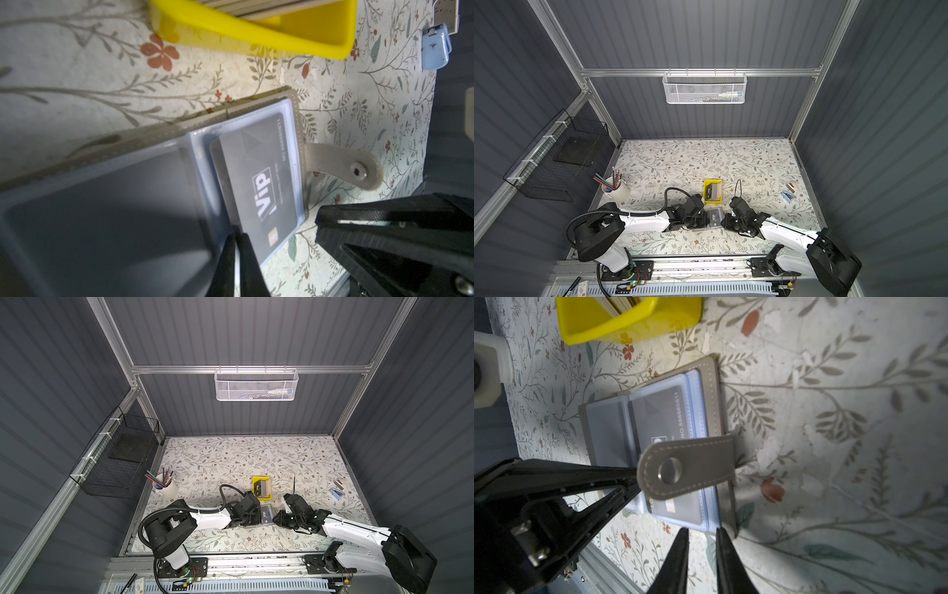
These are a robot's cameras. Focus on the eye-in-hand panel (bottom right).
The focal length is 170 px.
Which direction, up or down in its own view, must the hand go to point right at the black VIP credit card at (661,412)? up
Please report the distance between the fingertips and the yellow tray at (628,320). 10.7 centimeters
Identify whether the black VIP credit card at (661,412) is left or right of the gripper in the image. left
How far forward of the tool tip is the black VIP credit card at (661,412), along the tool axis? 4.6 centimeters
